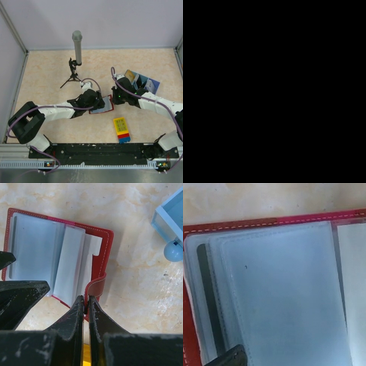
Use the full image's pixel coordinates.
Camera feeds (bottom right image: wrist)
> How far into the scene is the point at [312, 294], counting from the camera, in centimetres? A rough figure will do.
16 centimetres
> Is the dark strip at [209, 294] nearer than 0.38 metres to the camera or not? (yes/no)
Yes
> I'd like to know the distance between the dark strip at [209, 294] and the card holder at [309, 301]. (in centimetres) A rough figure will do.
5 centimetres
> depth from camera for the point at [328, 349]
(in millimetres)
166 millimetres
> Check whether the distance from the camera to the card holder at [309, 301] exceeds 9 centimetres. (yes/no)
Yes
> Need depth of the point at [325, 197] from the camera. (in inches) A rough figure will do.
7 inches
